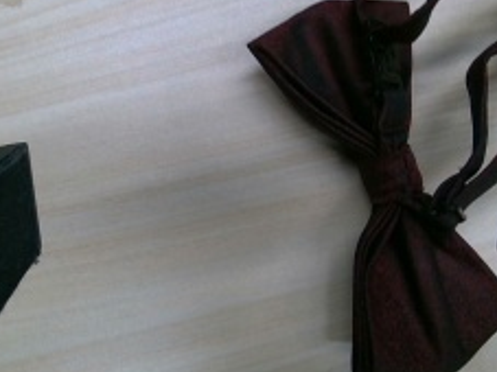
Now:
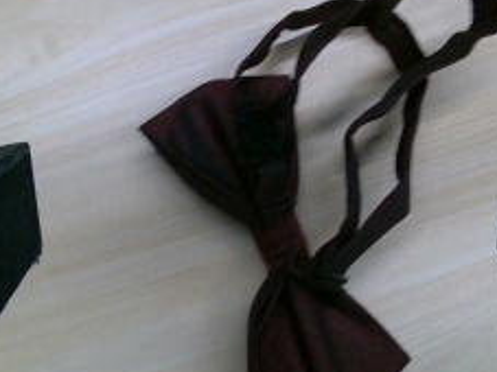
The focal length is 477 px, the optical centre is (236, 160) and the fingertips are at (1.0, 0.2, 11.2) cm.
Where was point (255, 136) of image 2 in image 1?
[378, 60]
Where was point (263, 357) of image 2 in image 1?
[373, 292]
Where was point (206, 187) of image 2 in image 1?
[319, 112]
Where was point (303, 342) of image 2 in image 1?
[415, 279]
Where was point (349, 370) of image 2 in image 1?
[457, 313]
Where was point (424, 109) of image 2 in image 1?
out of view
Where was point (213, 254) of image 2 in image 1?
[318, 185]
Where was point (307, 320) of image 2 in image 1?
[420, 257]
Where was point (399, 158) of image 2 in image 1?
out of view
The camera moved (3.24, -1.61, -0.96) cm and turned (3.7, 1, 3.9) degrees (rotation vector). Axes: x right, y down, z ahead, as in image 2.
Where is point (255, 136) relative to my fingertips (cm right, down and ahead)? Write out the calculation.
Match in image 1: (378, 60)
Lens distortion: small
Corrected for the turn = (378, 60) rotated by (-3.7, -1, -3.9) degrees = (361, 83)
Parallax in x = 361 - 255 = 106 px
Pixels from centre = 361 - 236 = 125 px
Depth = (focal length * move right - pixels from centre * move ahead) / parallax = (477 * 3.24 - 125 * (-0.96)) / 106 = (1545.48 - (-120)) / 106 = 1665.48 / 106 = 15.7 cm
Right of the camera = (x - centre x) * depth / focal length = (255 - 236) * 15.7 / 477 = 0.6 cm
Down from the camera = (y - centre y) * depth / focal length = (136 - 160) * 15.7 / 477 = -0.8 cm
Offset = (right, down, depth) - fingertips = (0.6, -0.8, 15.7) - (1.0, 0.2, 11.2) = (-0.4, -1.0, 4.5) cm
Between the fingers? no
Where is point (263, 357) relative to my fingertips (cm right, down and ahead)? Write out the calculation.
Match in image 1: (373, 292)
Lens distortion: small
Corrected for the turn = (373, 292) rotated by (-3.7, -1, -3.9) degrees = (376, 315)
Parallax in x = 376 - 263 = 113 px
Pixels from centre = 376 - 236 = 140 px
Depth = (focal length * move right - pixels from centre * move ahead) / parallax = (477 * 3.24 - 140 * (-0.96)) / 113 = (1545.48 - (-134.4)) / 113 = 1679.88 / 113 = 14.9 cm
Right of the camera = (x - centre x) * depth / focal length = (263 - 236) * 14.9 / 477 = 0.8 cm
Down from the camera = (y - centre y) * depth / focal length = (357 - 160) * 14.9 / 477 = 6.2 cm
Offset = (right, down, depth) - fingertips = (0.8, 6.2, 14.9) - (1.0, 0.2, 11.2) = (-0.2, 6.0, 3.7) cm
Between the fingers? no
